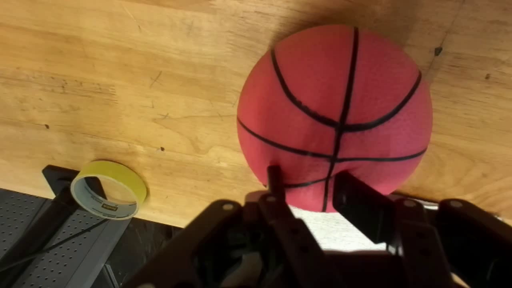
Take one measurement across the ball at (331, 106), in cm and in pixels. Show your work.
Real size ≈ 8.3 cm
Opposite edges: (307, 29), (352, 174)
Apparent size = √((352 - 307)² + (174 - 29)²) = 152 px
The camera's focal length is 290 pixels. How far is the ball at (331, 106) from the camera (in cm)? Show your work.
Depth = focal length · real size / apparent size = 290 · 8.3 / 152 = 15.8 cm
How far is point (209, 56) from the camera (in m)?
0.243
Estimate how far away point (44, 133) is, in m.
0.345
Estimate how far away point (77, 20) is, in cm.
24.4
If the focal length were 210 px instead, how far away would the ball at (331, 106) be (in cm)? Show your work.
Depth = focal length · real size / apparent size = 210 · 8.3 / 152 = 11.5 cm
